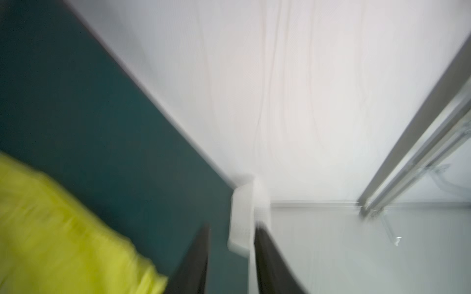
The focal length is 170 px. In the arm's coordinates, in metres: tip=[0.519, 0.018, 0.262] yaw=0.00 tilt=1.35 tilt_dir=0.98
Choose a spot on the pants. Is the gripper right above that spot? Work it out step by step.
Pants: at (64, 229)
Spot straight below the gripper: (32, 235)
Offset right in the picture ≈ 0.024 m
Offset up in the picture ≈ 0.006 m
Picture right, in the arm's axes = (cos(yaw), sin(yaw)) = (cos(0.00), sin(0.00)) = (1.000, 0.000)
Picture up, in the arm's axes = (-sin(yaw), cos(yaw)) = (0.000, 1.000)
Move = offset right × picture right + offset up × picture up = 0.024 × (1.000, 0.000) + 0.006 × (0.000, 1.000) = (0.024, 0.006) m
New position = tip + move = (0.519, 0.018) + (0.024, 0.006) = (0.543, 0.024) m
Length of the move = √(0.024² + 0.006²) = 0.025 m
Lined up (within 0.02 m)? 0.025 ≥ 0.02, so no
